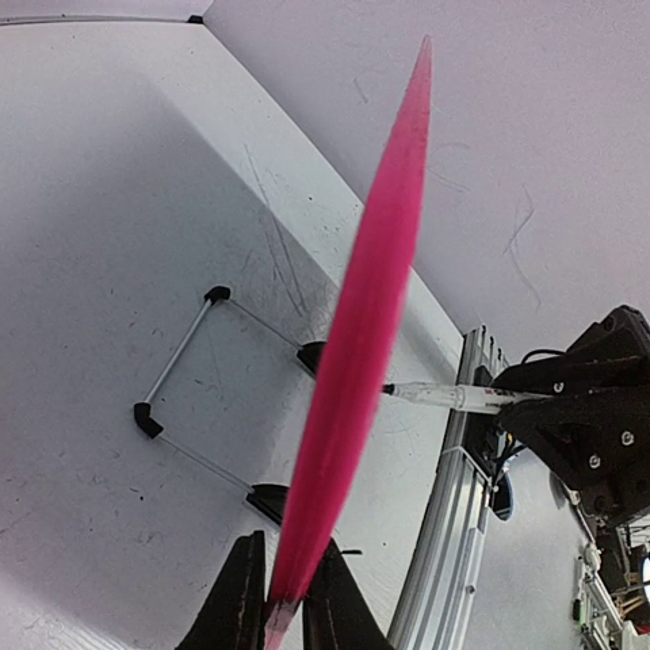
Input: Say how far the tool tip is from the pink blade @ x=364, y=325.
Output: 0.074 m from the fingertips.
